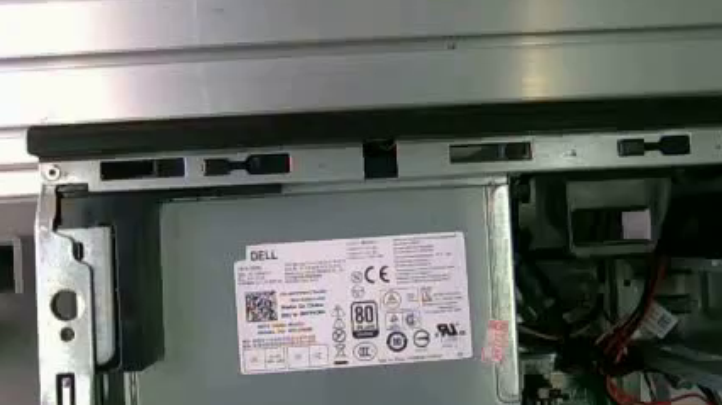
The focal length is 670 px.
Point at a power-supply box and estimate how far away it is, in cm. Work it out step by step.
Pixel: (319, 305)
Edges: (164, 314), (512, 295)
Apparent size = sqrt((512 - 164)^2 + (314 - 295)^2) = 349 px
Real size ≈ 11.6 cm
Depth = focal length * real size / apparent size = 670 * 11.6 / 349 = 22.3 cm
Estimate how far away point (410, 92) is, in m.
0.386
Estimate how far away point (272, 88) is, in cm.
38.4
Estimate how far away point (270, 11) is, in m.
0.386
